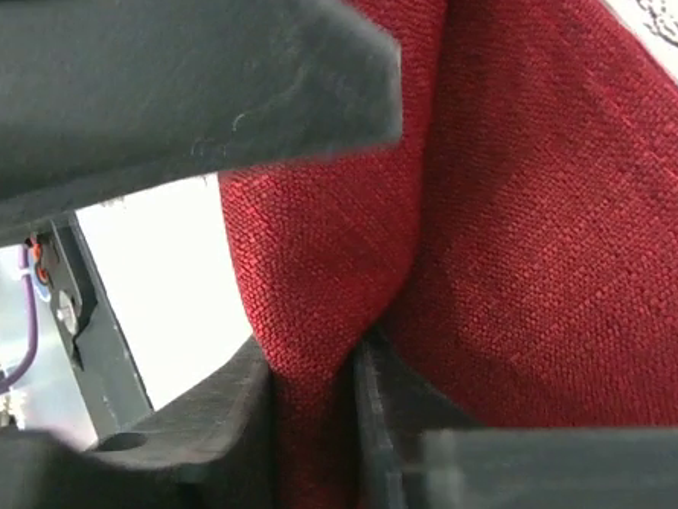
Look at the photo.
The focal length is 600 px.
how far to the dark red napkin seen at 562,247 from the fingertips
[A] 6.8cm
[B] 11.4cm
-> [A] 6.8cm
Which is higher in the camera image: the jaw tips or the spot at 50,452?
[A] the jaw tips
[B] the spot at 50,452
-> [A] the jaw tips
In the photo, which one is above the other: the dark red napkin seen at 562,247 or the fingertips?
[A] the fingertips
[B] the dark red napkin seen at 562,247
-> [B] the dark red napkin seen at 562,247
